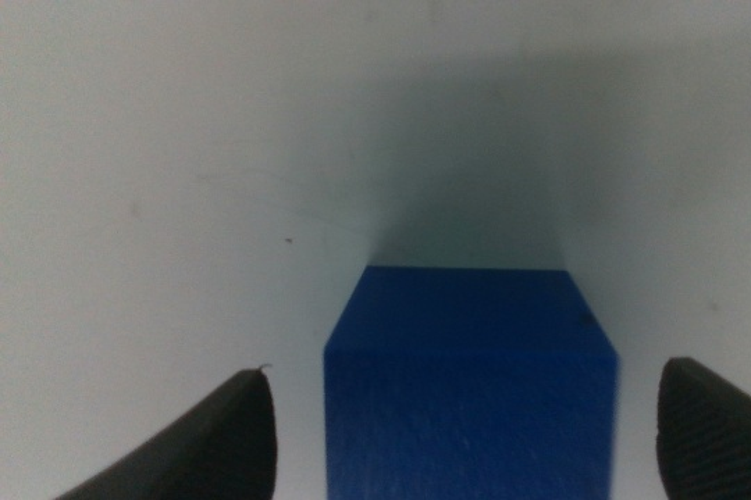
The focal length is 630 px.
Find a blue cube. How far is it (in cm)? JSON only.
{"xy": [472, 378], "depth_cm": 10.8}
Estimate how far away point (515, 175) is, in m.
0.152
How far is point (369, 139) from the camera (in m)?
0.150
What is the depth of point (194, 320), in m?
0.162
